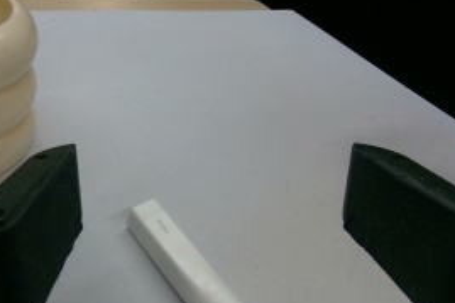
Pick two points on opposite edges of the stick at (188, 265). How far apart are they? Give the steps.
True span: about 2.3 cm
Endpoints: (169, 282), (200, 256)
Span in pixels = sqrt((200 - 169)^2 + (282 - 256)^2) = 40 px
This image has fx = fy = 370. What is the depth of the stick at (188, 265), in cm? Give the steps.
Depth = focal length * true span / span in pixels = 370 * 2.3 / 40 = 21.3 cm
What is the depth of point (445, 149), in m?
0.448
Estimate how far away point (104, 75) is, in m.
0.362
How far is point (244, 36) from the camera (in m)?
0.537
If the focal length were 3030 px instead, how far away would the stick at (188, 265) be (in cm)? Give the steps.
Depth = focal length * true span / span in pixels = 3030 * 2.3 / 40 = 174.2 cm
